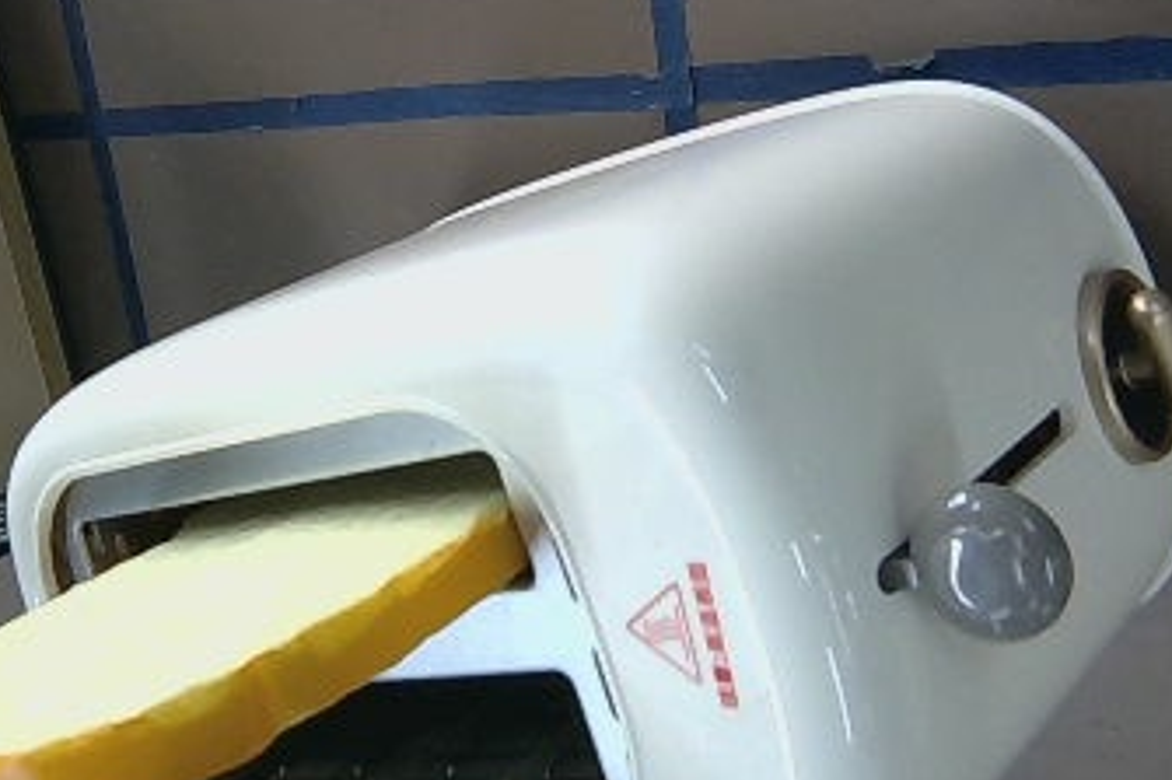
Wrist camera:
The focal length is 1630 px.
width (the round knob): 23 millimeters
